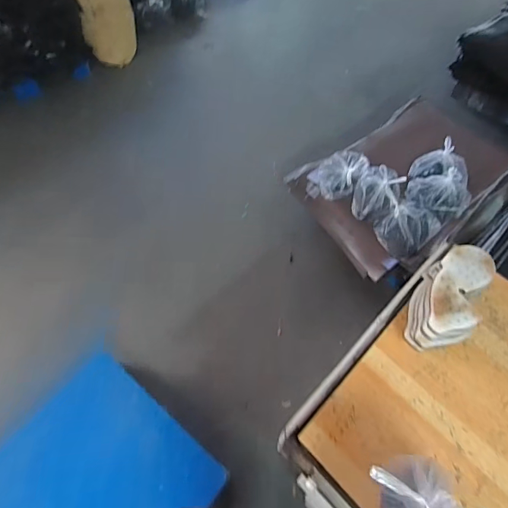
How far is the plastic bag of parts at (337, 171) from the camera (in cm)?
169.2
